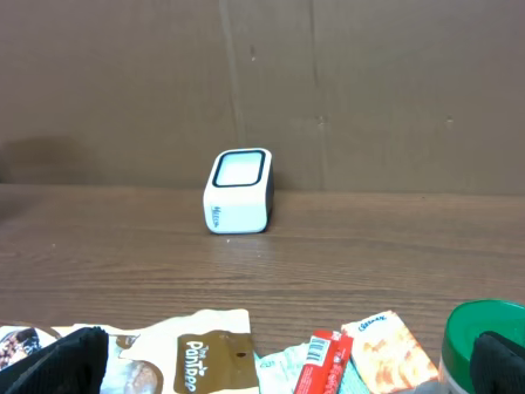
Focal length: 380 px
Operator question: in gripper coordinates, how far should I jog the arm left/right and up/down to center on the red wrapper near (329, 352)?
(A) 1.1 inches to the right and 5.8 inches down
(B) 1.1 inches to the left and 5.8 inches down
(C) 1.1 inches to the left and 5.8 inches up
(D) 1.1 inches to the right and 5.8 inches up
A

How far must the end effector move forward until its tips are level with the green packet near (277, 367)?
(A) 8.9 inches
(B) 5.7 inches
B

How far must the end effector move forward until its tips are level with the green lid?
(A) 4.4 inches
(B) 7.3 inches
A

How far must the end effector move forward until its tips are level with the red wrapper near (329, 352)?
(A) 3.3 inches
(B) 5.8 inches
B

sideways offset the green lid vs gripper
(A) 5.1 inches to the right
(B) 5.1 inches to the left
A

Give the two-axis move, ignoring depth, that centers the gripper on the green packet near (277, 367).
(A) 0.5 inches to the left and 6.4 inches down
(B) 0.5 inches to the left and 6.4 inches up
A

